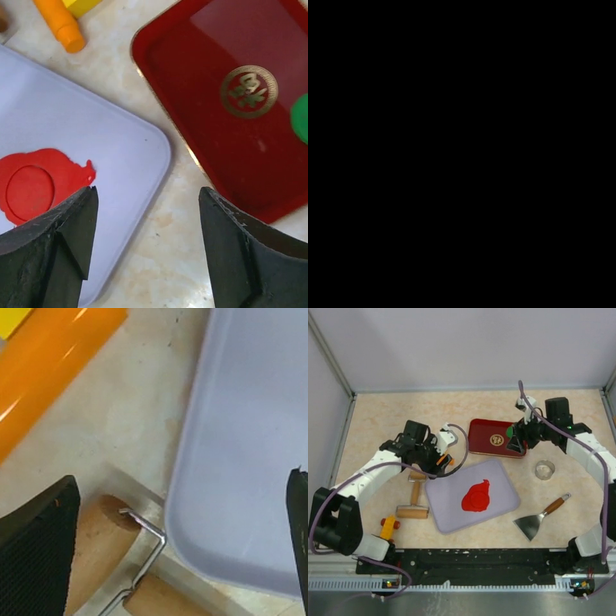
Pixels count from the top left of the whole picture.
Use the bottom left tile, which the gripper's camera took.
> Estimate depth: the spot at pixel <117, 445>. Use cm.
roughly 24.4 cm
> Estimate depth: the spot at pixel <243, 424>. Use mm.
roughly 232 mm
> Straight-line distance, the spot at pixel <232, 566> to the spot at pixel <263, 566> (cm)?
roughly 1.6 cm
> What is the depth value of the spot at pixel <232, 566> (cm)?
roughly 25.3 cm
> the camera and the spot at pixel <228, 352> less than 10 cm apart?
nope
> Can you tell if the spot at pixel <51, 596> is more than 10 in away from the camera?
nope
